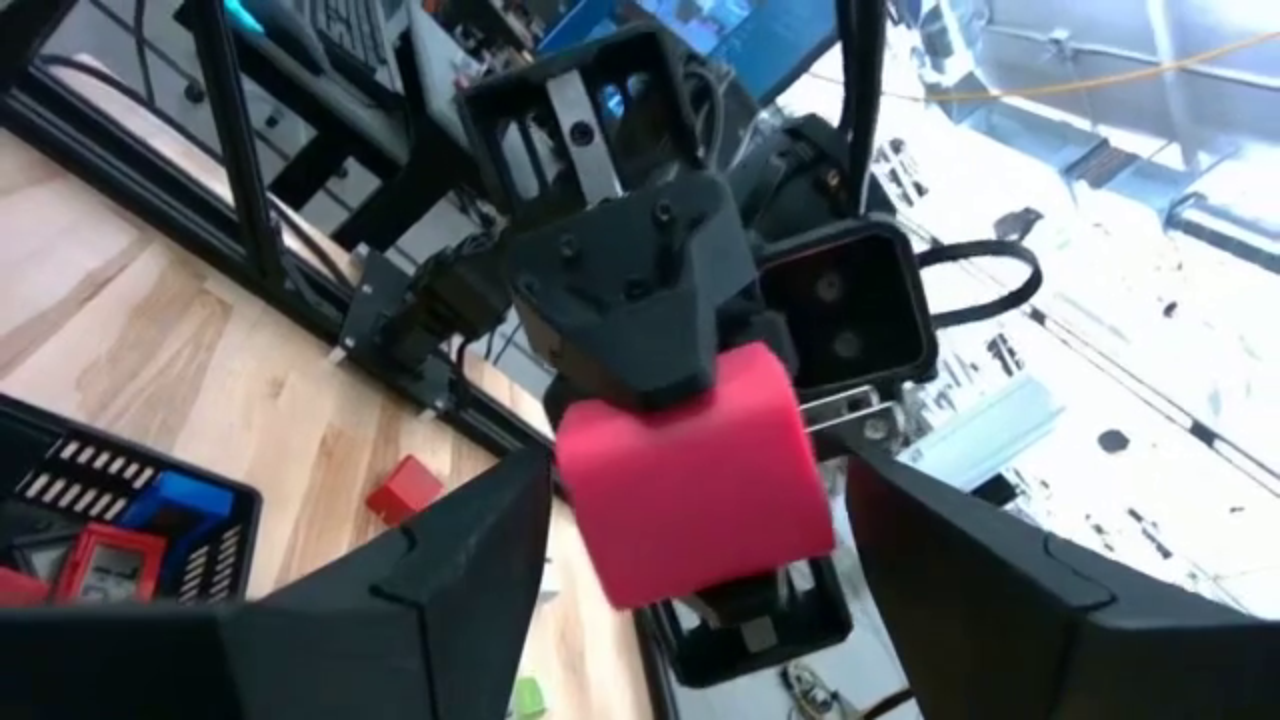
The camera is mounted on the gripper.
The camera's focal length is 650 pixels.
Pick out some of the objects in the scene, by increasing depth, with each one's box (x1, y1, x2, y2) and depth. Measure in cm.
1. red digital timer: [54, 522, 166, 602], 31.1 cm
2. black plastic basket: [0, 394, 262, 604], 32.3 cm
3. blue block: [116, 470, 234, 574], 33.0 cm

